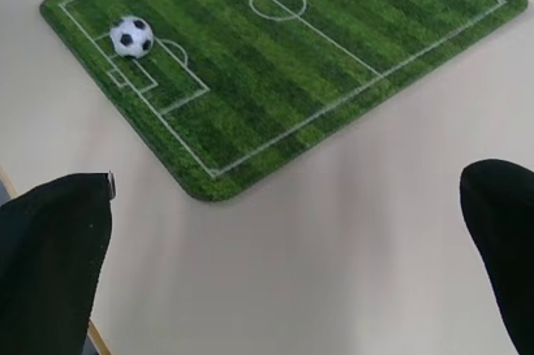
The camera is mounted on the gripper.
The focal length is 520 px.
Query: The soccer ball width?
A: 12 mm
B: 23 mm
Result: B
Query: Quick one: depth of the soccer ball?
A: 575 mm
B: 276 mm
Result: B
